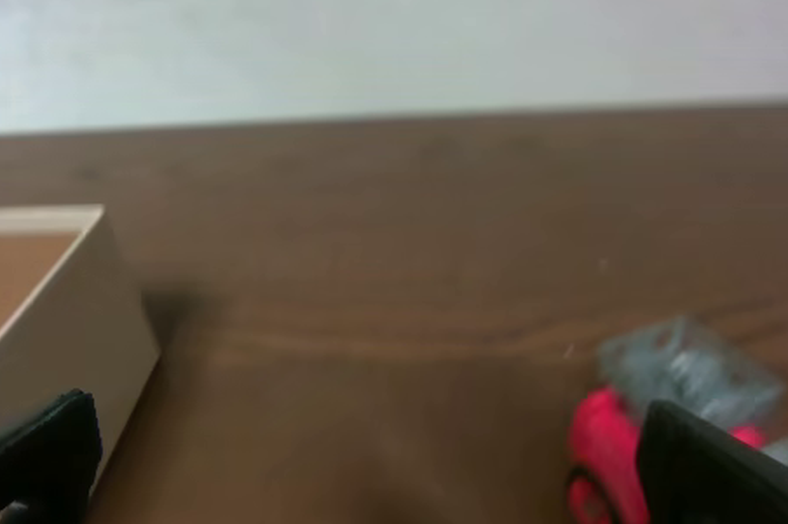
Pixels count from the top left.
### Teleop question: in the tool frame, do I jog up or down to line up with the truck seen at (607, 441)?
down

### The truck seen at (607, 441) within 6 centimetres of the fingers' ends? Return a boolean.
false

